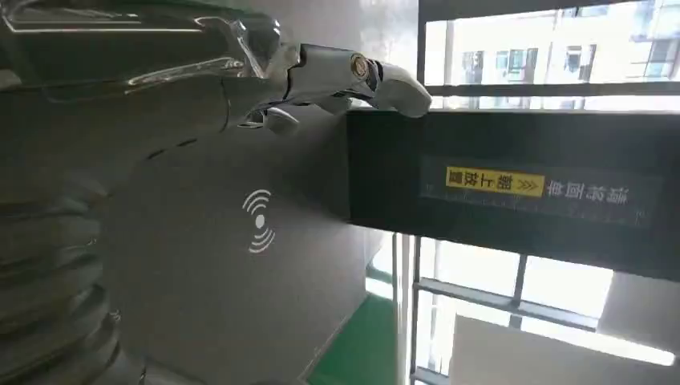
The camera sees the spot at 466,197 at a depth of 36.3 cm.
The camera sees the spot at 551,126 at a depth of 31.1 cm.
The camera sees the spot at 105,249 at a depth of 17.1 cm.
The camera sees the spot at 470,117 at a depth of 34.3 cm.
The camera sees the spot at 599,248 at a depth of 31.8 cm.
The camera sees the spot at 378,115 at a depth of 39.0 cm.
